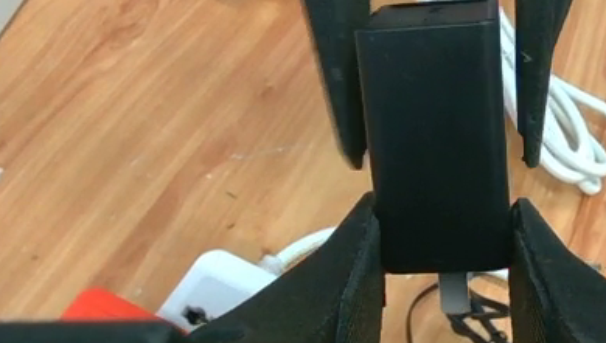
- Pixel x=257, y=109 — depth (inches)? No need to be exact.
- 16 in.
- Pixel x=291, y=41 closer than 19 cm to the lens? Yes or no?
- No.
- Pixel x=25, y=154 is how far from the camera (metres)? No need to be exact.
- 0.39 m.
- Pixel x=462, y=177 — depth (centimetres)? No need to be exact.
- 12 cm.
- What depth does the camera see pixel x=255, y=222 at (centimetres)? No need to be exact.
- 36 cm.
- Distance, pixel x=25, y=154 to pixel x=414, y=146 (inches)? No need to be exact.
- 13 in.
